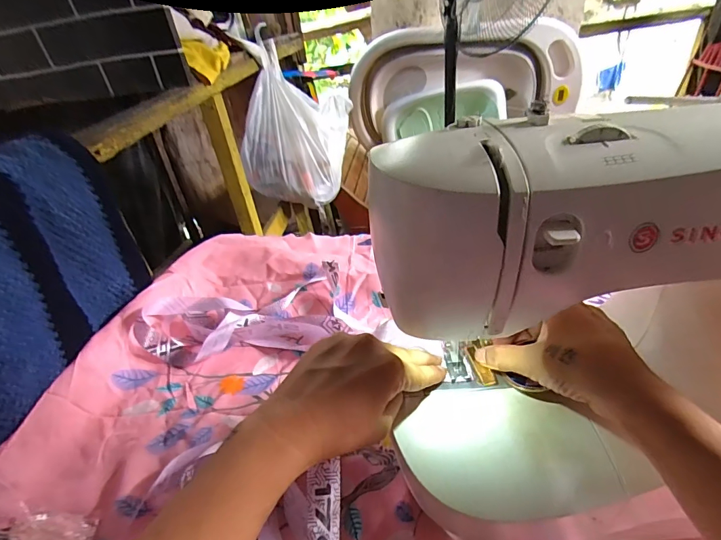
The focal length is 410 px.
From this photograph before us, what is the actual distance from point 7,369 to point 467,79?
58.96 inches

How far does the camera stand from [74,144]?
0.472 meters

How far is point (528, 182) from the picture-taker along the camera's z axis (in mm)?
195

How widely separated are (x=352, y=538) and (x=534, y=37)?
5.384 ft

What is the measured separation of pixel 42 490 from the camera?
1.132ft

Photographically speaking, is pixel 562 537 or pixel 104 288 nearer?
pixel 562 537

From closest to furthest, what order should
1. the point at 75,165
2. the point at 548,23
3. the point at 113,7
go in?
the point at 75,165, the point at 113,7, the point at 548,23

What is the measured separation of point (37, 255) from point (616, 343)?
50.1 cm

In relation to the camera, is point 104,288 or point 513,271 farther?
point 104,288

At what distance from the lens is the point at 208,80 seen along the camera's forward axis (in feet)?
2.593

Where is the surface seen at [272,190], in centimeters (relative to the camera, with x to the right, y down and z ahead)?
(-27.5, -25.0, 127.8)

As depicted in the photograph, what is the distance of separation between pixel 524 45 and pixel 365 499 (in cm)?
159.0

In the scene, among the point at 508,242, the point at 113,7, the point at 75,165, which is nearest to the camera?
the point at 508,242

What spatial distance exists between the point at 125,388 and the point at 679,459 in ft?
1.607

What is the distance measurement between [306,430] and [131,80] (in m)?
0.788

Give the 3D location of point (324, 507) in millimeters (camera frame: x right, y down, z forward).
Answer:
(-25, 169, 289)

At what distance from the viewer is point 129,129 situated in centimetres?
58.0

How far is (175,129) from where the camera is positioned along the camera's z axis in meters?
1.776

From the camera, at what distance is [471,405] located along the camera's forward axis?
303 mm

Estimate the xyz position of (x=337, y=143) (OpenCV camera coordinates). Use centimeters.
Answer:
(-7.0, -37.9, 122.2)

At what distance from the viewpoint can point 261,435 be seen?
0.228m

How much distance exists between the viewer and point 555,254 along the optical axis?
218 mm

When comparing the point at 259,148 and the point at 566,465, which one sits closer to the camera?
the point at 566,465
